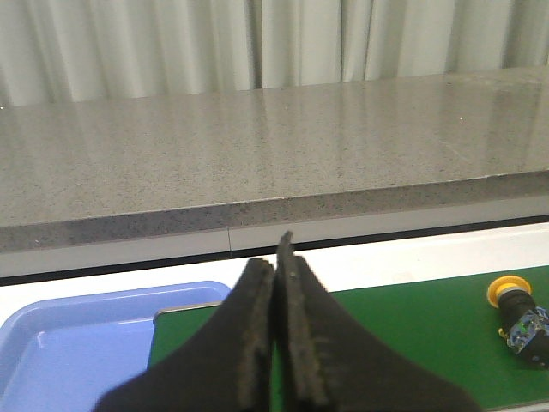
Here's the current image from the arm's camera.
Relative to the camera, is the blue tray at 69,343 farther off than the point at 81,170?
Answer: no
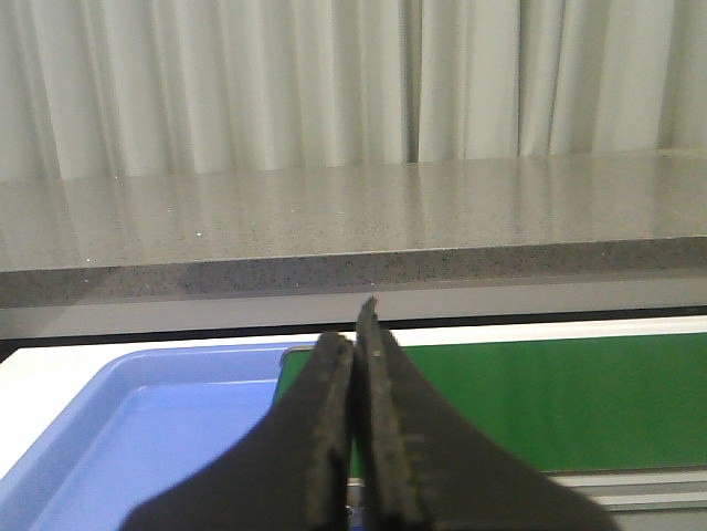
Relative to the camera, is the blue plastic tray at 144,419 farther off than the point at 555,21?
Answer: no
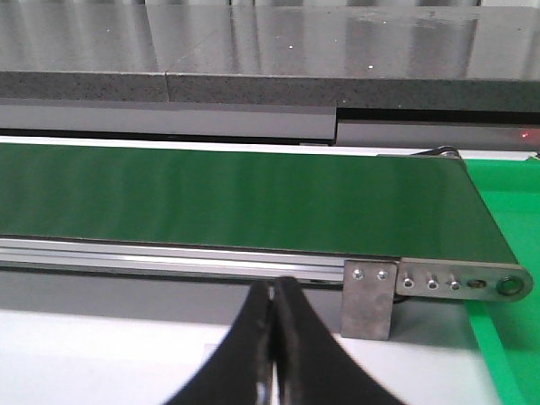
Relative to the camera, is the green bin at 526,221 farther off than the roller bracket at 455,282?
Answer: yes
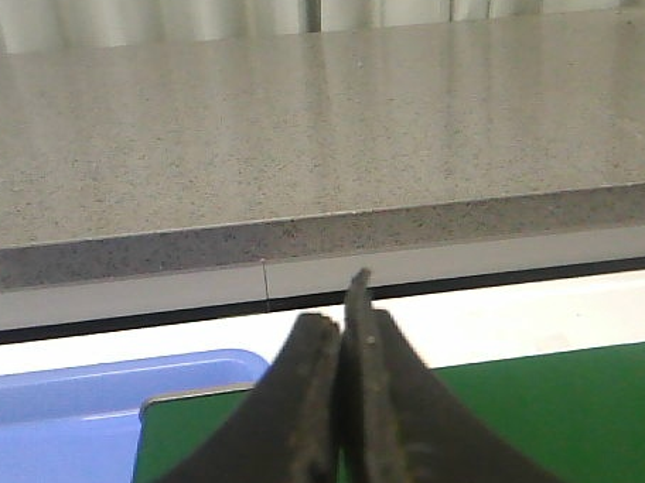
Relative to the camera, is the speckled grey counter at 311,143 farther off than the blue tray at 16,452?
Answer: yes
